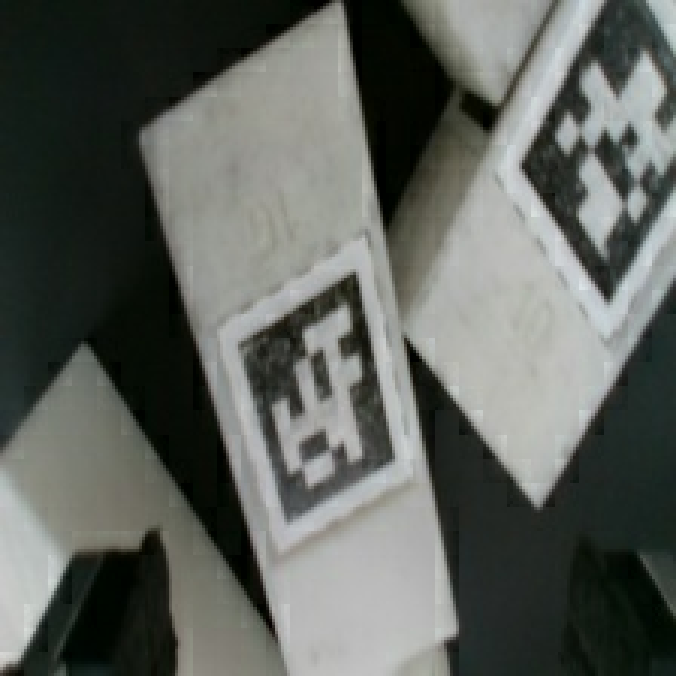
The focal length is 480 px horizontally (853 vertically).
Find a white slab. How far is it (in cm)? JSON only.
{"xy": [261, 182], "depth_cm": 6.9}
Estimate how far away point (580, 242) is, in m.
0.072
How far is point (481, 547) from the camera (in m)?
0.116
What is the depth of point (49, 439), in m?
0.086
